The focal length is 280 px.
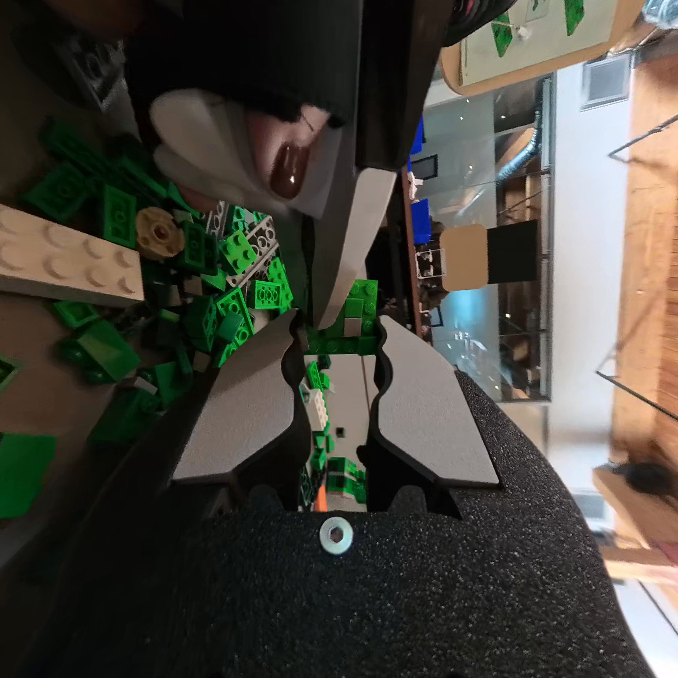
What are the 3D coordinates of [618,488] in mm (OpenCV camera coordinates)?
(3383, 1804, 3439)

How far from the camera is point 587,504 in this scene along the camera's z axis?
12.827ft

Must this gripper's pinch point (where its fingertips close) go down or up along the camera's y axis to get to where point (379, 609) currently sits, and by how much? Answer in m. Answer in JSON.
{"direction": "down", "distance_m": 0.049}

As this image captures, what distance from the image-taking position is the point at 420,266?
1.69 metres

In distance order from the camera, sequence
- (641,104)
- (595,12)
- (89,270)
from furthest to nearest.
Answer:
1. (641,104)
2. (595,12)
3. (89,270)

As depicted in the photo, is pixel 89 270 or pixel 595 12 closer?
pixel 89 270

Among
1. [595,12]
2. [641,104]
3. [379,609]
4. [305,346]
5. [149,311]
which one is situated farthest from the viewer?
[641,104]

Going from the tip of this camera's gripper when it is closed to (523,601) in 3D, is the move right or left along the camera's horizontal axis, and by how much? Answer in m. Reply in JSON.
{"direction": "right", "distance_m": 0.027}

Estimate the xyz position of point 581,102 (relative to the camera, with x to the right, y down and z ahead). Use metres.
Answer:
(2.477, -2.423, 2.911)

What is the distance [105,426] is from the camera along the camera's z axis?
8.1 cm

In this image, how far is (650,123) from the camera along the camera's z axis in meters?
2.77

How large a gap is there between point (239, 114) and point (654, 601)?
569.0 centimetres

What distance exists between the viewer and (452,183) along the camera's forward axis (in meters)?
3.41

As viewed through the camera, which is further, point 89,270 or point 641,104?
point 641,104

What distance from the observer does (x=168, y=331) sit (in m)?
0.10

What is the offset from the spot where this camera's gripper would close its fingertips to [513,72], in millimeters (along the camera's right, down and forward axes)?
(209, -310, 198)

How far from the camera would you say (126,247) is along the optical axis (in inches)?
3.34

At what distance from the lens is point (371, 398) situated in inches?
21.30

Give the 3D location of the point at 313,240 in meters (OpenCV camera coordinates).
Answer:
(-0.009, -0.034, 0.098)

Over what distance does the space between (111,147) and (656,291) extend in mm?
4640

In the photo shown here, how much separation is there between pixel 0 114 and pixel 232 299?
8.2 cm

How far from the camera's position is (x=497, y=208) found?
342.3 cm

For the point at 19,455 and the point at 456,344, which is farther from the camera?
the point at 456,344

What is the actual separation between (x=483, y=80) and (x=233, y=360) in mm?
452

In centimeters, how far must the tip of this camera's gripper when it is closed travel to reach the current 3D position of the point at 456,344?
407.6

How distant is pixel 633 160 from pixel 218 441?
450.2 cm

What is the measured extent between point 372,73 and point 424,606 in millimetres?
105
